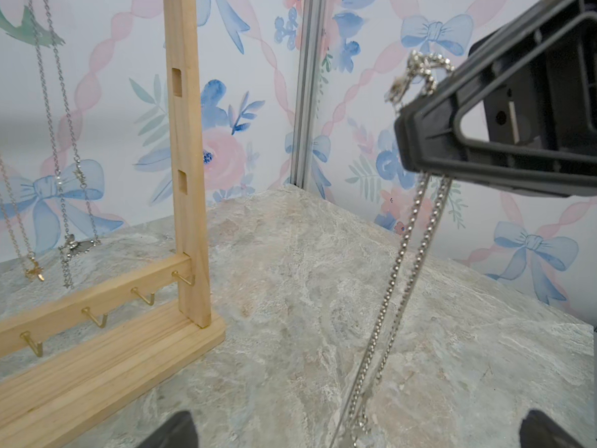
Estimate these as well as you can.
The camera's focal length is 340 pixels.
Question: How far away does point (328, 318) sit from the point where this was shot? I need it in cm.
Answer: Depth: 46.0 cm.

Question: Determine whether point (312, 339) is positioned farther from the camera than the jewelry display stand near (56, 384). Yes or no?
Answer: yes

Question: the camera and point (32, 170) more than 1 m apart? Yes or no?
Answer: no

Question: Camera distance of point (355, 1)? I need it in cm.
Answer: Around 69.0 cm.

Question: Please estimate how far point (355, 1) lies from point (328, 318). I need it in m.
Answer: It comes to 0.598 m.

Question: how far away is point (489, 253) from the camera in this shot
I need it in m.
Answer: Approximately 0.620 m.

